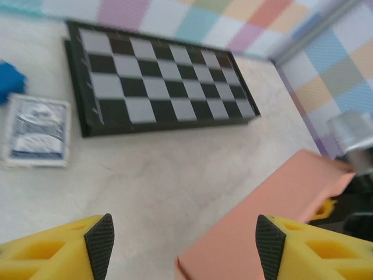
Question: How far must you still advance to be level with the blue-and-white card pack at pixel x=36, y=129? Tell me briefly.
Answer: 0.184 m from the fingertips.

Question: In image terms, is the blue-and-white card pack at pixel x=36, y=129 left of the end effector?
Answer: Yes

